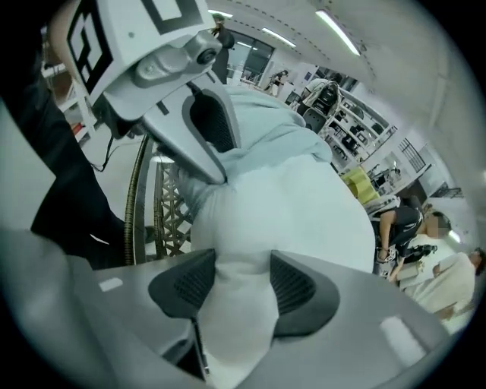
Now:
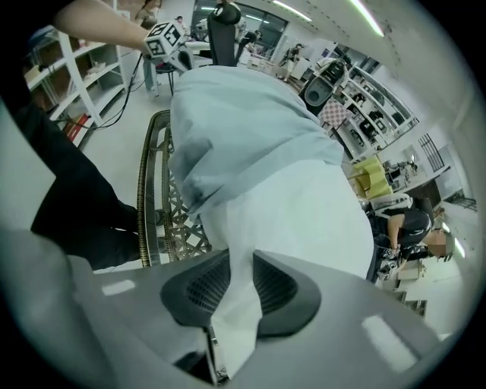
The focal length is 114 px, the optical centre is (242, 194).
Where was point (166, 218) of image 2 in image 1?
[158, 224]
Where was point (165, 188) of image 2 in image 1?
[159, 191]
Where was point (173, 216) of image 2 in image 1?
[165, 221]
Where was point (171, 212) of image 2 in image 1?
[163, 217]
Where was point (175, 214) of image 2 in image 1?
[168, 219]
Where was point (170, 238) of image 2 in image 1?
[161, 245]
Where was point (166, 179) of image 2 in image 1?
[160, 183]
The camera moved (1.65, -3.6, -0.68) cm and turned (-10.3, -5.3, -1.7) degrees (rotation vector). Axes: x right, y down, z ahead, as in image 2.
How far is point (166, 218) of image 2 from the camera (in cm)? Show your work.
In image 1: (158, 224)
Lens distortion: too large to triangulate
Depth by eye ≈ 21.0 cm
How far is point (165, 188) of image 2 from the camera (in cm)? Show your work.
In image 1: (159, 191)
Lens distortion: too large to triangulate
Depth by eye ≈ 22.8 cm
